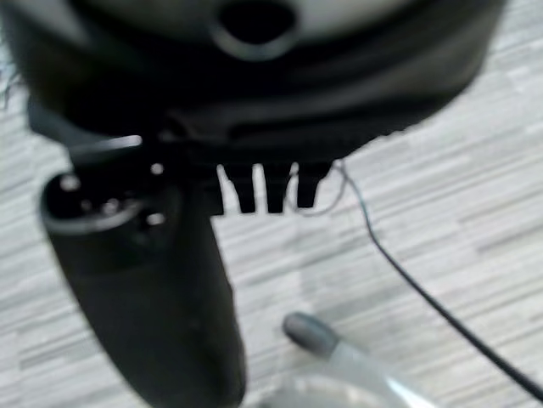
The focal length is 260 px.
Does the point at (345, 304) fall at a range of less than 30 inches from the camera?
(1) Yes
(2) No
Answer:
1
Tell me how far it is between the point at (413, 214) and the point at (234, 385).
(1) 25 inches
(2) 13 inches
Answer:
1
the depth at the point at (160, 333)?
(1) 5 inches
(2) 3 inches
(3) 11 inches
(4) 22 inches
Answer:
2
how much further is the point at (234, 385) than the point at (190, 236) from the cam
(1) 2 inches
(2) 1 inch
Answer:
2
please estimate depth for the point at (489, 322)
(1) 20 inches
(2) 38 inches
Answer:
1
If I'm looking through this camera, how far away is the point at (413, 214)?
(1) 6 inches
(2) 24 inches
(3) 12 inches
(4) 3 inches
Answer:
2
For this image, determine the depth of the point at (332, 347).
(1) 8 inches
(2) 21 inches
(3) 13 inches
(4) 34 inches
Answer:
2
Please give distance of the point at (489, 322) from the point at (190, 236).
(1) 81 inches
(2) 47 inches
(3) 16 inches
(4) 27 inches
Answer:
4
